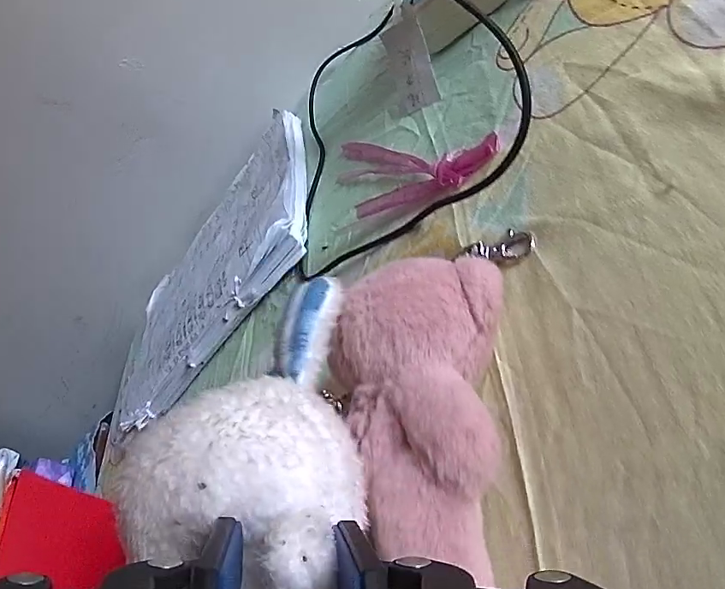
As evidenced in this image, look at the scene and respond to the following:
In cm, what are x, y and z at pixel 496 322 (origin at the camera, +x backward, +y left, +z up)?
(-22.8, -4.8, -0.9)

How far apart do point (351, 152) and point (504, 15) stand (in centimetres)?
15.0

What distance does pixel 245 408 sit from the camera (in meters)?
0.156

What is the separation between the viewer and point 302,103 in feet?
1.932

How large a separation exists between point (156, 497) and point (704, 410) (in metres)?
0.148

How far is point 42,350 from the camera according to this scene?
2.758 feet

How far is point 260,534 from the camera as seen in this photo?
0.131 metres

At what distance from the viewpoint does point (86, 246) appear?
712 mm

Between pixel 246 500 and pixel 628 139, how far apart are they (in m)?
0.194

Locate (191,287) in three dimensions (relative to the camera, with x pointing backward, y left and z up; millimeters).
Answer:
(-601, 163, 9)

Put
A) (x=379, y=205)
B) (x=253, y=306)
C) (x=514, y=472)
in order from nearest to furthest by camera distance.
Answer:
(x=514, y=472) < (x=379, y=205) < (x=253, y=306)

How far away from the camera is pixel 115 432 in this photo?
2.233 feet

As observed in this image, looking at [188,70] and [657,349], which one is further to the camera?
[188,70]

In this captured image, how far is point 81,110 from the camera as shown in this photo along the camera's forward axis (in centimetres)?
58.7

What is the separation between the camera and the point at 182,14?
0.528 m

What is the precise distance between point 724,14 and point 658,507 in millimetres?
188

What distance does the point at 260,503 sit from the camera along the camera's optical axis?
0.445 feet

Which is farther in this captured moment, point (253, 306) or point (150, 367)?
point (150, 367)

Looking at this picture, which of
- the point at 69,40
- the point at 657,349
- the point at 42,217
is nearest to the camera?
the point at 657,349

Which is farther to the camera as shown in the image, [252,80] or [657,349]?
[252,80]

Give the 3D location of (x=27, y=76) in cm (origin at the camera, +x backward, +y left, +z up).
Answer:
(-55.0, 32.3, 22.9)

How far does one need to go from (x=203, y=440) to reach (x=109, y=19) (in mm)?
514

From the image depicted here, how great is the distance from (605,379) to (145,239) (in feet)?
2.028
